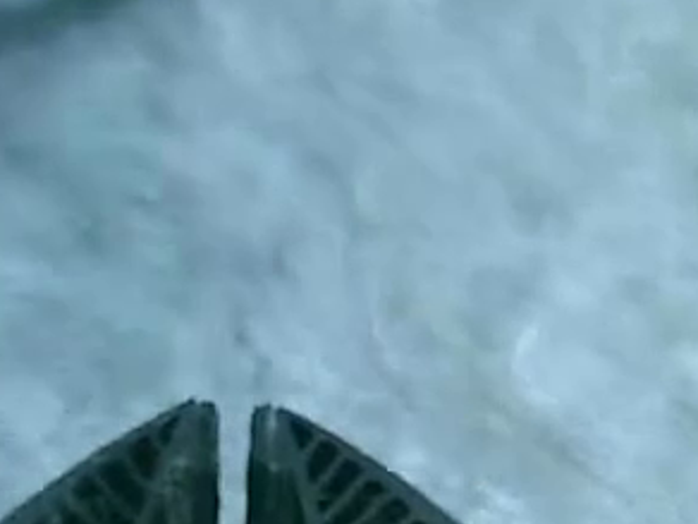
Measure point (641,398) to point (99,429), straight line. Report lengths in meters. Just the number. 0.081
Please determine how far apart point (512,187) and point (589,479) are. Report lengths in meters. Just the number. 0.045
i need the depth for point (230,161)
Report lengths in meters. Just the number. 0.155
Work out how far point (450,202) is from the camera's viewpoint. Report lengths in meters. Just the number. 0.160
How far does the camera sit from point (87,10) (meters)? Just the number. 0.151
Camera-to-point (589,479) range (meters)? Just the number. 0.164
